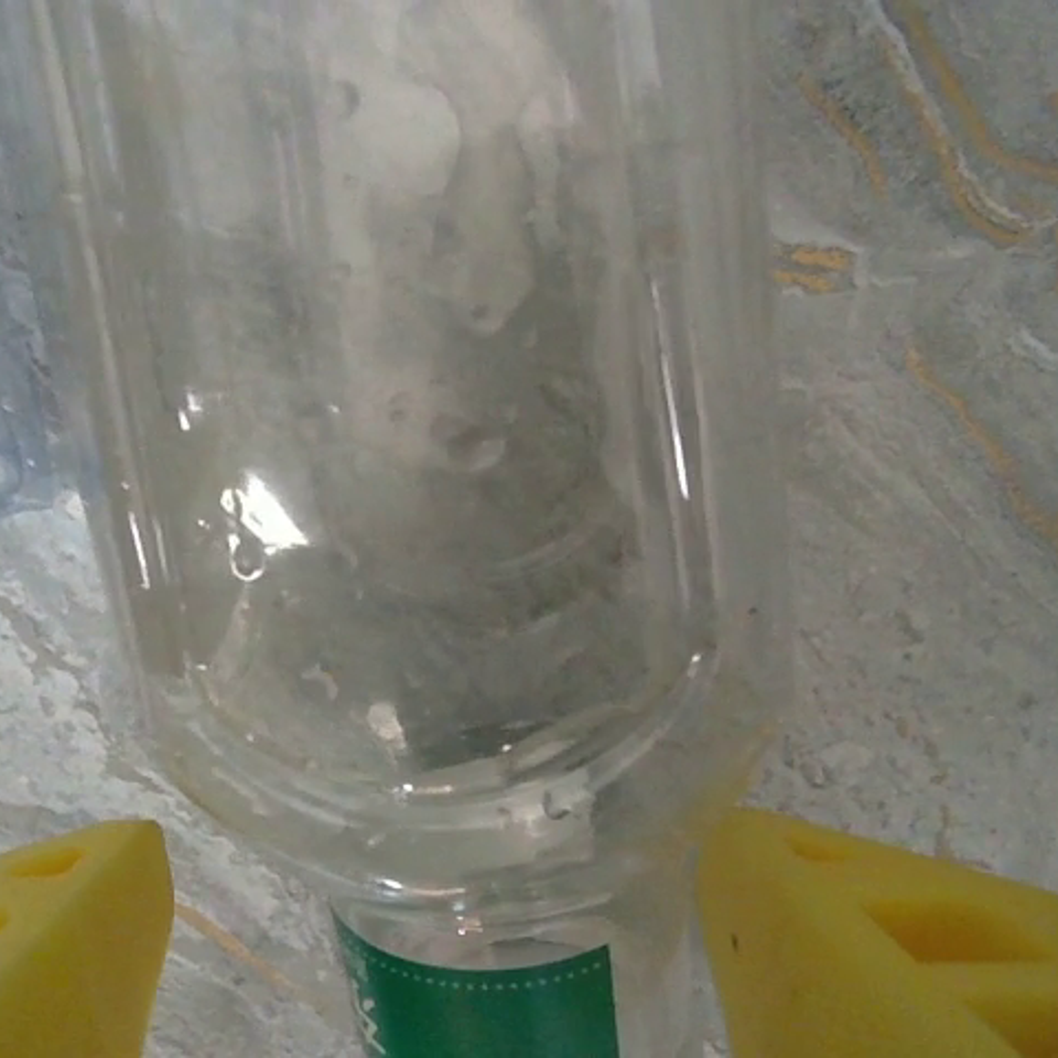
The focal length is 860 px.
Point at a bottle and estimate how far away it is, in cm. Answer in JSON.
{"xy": [404, 285], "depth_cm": 11.2}
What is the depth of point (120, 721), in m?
0.132
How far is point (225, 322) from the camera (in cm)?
11.6
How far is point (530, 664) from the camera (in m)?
0.123
